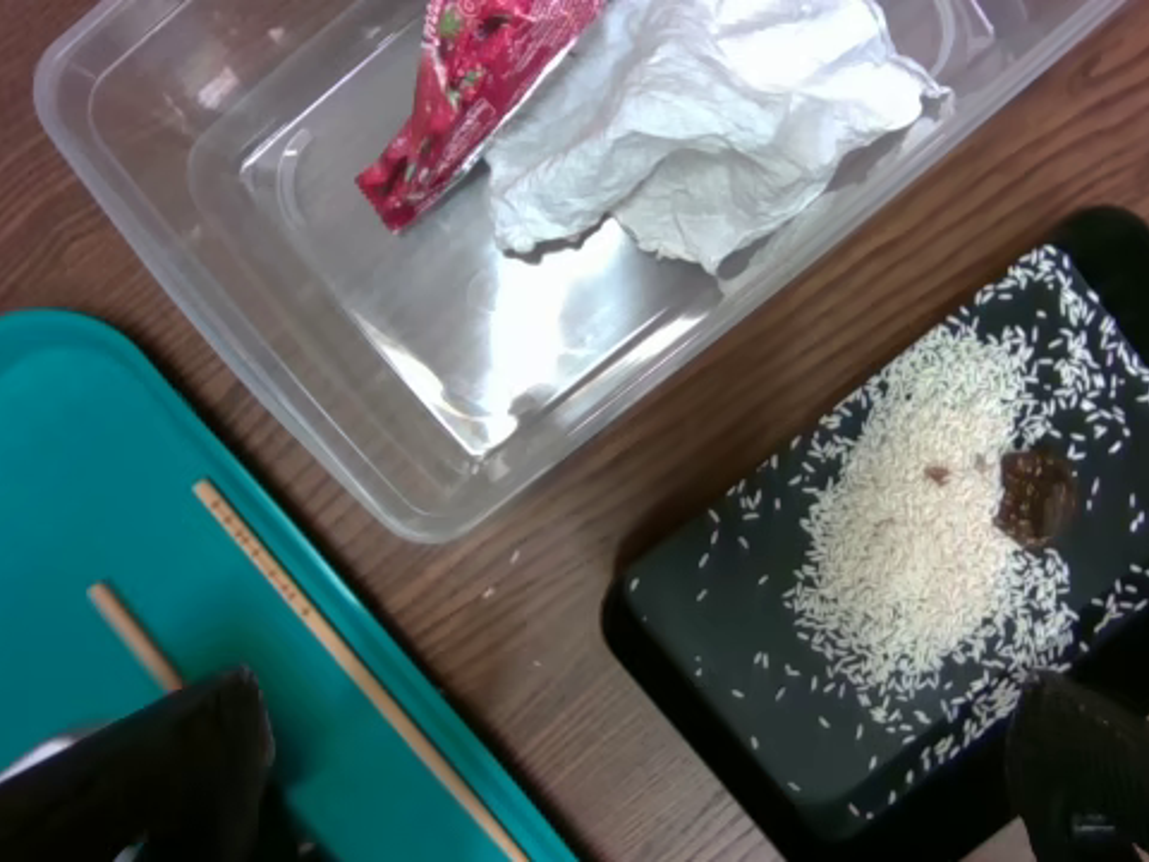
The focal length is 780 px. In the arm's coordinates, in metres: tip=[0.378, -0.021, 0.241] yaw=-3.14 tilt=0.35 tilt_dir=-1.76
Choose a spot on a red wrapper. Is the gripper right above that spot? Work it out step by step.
Red wrapper: at (494, 39)
Where the gripper would land: (597, 458)
Gap right in the picture ~ -0.040 m
Gap up in the picture ~ 0.160 m
Picture right, in the arm's axes = (cos(yaw), sin(yaw)) = (cos(-3.14), sin(-3.14)) = (-1.000, -0.002)
Picture up, in the arm's axes = (-sin(yaw), cos(yaw)) = (0.002, -1.000)
Move = gap right * picture right + gap up * picture up = -0.040 * (-1.000, -0.002) + 0.160 * (0.002, -1.000) = (0.040, -0.160) m
New position = tip + move = (0.378, -0.021) + (0.040, -0.160) = (0.418, -0.181) m
Length of the move = sqrt(0.040**2 + (-0.160)**2) = 0.165 m
Lined up (within 0.02 m)? 0.165 >= 0.02, so no
